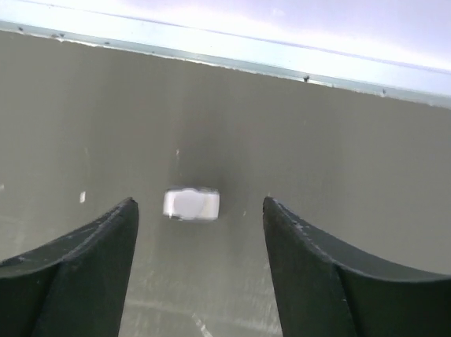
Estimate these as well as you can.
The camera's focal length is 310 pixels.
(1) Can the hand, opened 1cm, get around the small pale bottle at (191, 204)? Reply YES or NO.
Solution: NO
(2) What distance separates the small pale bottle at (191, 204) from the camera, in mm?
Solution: around 184mm
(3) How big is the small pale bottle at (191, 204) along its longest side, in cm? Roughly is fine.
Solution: around 4cm
